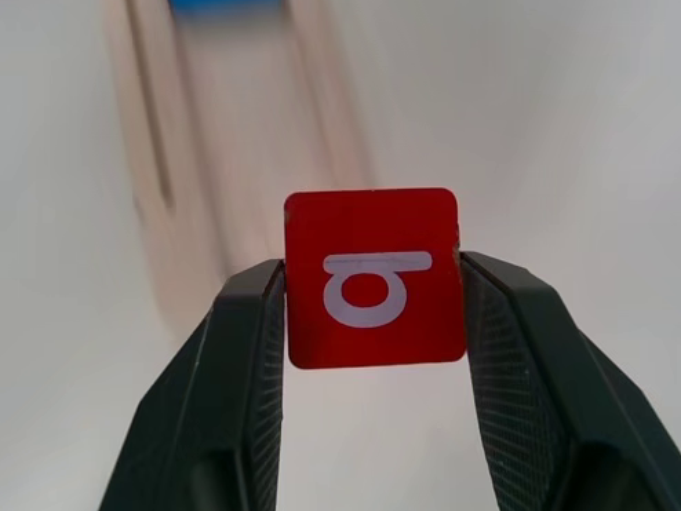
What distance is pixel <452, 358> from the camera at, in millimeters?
~98 millimeters.

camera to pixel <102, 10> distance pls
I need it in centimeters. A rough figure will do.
~16 centimeters.

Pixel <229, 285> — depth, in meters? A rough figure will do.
~0.09 meters.

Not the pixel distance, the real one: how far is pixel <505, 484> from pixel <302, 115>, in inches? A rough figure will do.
~5 inches.

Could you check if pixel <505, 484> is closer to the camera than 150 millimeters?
Yes.

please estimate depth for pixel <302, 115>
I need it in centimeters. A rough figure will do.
~16 centimeters.

